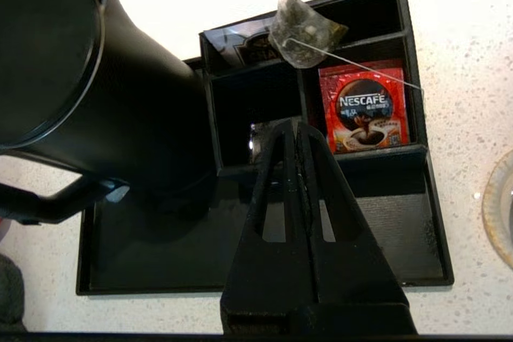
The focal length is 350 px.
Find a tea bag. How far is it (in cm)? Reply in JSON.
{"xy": [301, 27], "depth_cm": 25.0}
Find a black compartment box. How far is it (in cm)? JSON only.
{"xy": [265, 92], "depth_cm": 31.5}
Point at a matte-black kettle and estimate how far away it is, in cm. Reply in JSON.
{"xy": [75, 97], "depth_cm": 21.2}
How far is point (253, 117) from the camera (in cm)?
35.1
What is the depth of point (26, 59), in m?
0.226
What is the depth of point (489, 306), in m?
0.281
